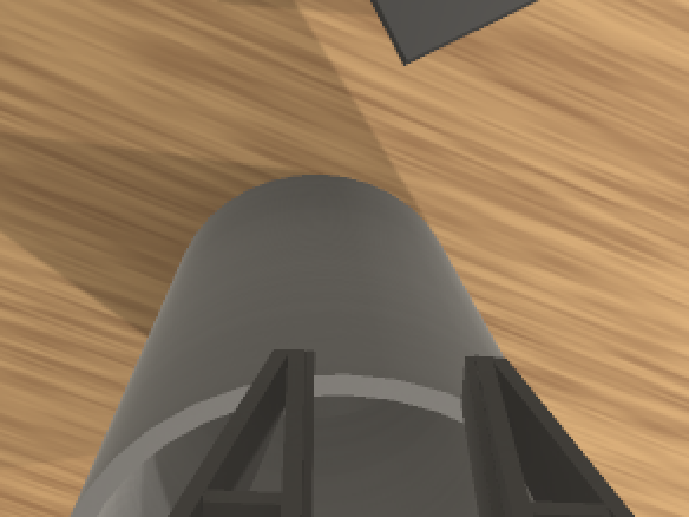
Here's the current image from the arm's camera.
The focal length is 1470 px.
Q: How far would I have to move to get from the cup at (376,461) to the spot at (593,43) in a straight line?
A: About 3 inches, straight-line.
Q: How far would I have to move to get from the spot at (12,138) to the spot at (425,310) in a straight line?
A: About 4 inches, straight-line.
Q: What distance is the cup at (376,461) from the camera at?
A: I'd say 11 inches.
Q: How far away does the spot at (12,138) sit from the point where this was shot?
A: Maybe 10 inches.
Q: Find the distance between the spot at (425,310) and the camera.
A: I'd say 8 inches.
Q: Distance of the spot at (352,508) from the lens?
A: 10 inches from the camera.
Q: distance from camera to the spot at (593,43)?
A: I'd estimate 10 inches.
